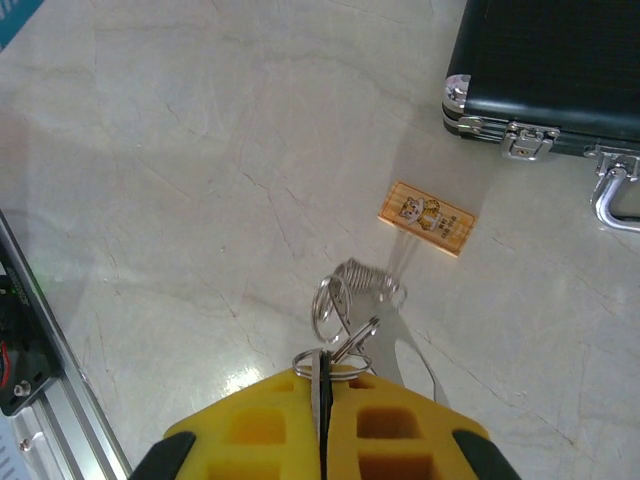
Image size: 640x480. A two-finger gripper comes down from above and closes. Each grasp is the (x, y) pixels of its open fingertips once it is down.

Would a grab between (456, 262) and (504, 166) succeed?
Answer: No

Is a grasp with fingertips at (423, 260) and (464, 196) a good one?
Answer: Yes

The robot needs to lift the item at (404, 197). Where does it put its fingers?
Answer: [[408, 252], [444, 186]]

